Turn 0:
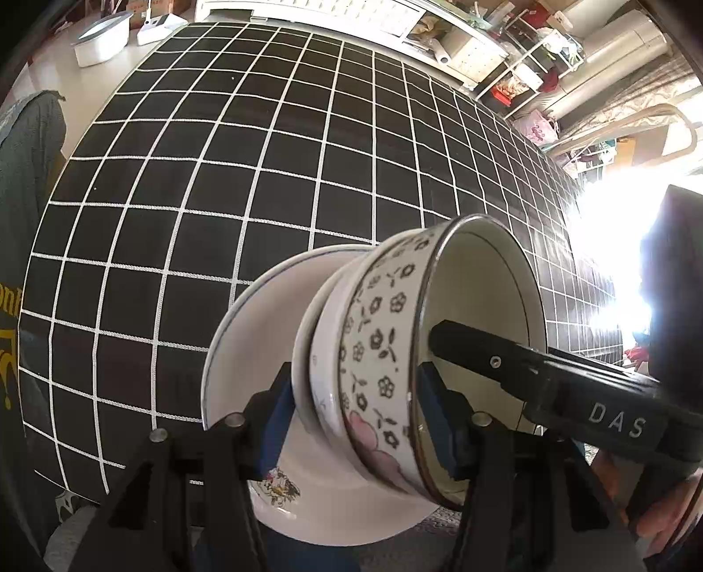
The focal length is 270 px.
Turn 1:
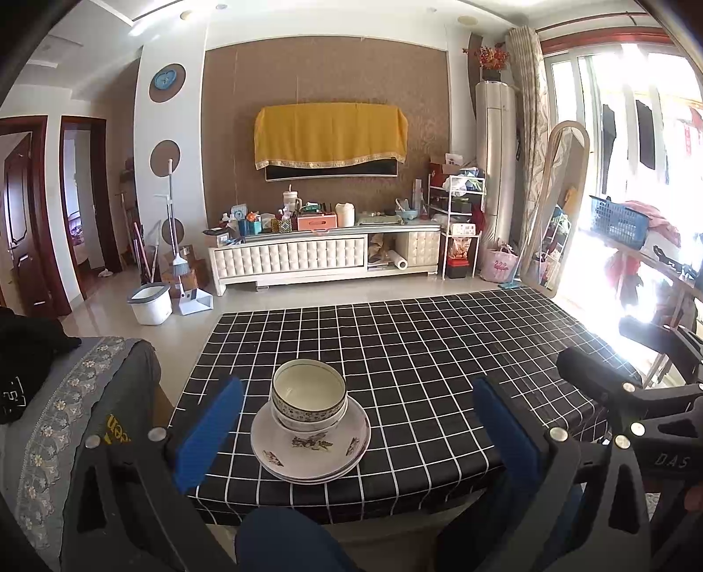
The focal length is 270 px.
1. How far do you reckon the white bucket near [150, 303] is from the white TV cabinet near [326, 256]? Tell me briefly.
49.5 inches
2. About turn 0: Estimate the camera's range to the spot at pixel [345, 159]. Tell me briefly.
Depth: 8.1 inches.
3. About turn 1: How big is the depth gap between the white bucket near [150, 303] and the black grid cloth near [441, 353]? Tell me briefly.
Roughly 30.8 inches farther from the camera.
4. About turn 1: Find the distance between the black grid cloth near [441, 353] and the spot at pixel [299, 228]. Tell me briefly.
Close to 55.9 inches.
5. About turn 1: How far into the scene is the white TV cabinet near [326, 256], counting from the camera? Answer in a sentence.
It's about 74.6 inches away.
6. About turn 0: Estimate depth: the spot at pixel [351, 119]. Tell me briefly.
Roughly 8.7 inches.
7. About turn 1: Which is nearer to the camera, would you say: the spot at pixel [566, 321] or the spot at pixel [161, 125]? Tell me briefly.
The spot at pixel [566, 321], I think.
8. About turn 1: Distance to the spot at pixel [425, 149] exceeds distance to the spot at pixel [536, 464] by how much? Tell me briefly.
Roughly 77.2 inches farther from the camera.
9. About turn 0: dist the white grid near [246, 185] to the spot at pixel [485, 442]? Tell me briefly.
7.5 inches or so.
